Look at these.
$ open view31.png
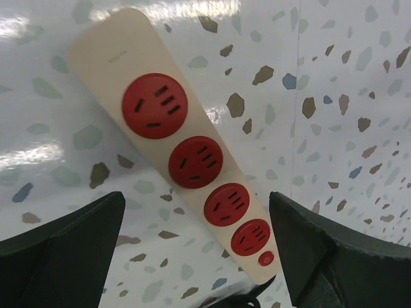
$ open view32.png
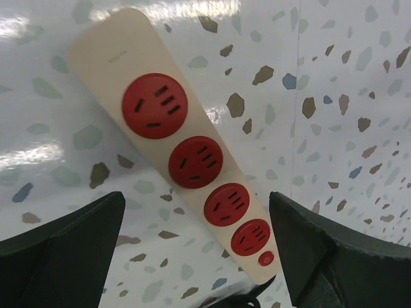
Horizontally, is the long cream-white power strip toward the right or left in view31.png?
left
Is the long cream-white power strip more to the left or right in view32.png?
left
